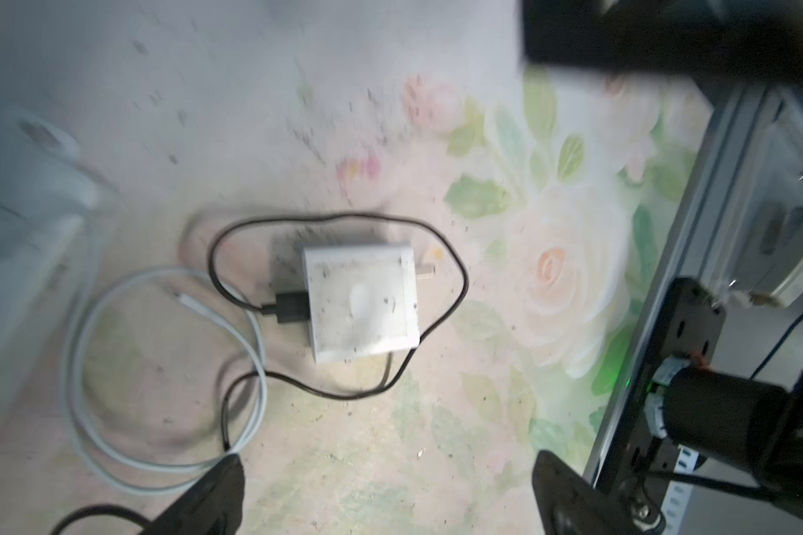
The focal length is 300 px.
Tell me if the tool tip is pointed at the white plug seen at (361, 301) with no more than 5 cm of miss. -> yes
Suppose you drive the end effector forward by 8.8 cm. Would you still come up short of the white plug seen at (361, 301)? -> no
